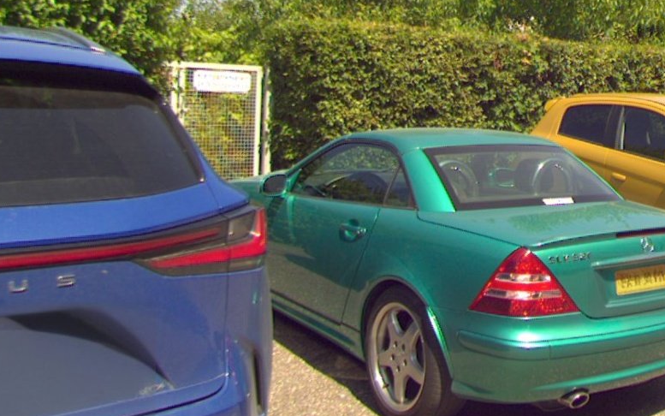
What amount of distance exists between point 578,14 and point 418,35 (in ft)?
11.9

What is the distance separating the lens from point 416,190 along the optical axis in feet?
13.7

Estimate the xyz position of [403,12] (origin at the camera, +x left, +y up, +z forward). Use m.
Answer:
(-0.91, 2.40, 10.78)

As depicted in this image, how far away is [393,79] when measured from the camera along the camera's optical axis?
993 cm

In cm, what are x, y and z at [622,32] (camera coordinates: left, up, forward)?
(-499, 289, 1392)

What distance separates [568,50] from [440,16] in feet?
6.93

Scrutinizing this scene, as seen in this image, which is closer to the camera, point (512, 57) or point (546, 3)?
point (512, 57)

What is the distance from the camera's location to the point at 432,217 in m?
3.96

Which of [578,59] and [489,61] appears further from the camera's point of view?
[578,59]

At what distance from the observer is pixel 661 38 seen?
47.7 ft

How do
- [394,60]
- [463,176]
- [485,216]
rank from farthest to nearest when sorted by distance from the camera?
[394,60] → [463,176] → [485,216]

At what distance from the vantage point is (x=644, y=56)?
12.0m

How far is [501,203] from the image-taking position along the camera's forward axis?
403cm

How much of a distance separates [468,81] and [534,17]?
3537 mm

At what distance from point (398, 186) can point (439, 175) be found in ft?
0.70

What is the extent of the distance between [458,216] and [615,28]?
10.3 metres

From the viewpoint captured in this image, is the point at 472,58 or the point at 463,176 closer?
the point at 463,176

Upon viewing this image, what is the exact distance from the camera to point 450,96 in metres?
10.3

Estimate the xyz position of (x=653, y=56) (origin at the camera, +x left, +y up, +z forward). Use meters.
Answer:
(-4.83, 2.17, 12.11)

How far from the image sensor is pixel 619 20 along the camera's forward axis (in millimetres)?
15121

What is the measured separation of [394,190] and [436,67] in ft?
20.0

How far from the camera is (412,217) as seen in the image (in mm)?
4060

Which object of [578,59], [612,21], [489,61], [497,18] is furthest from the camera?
[612,21]
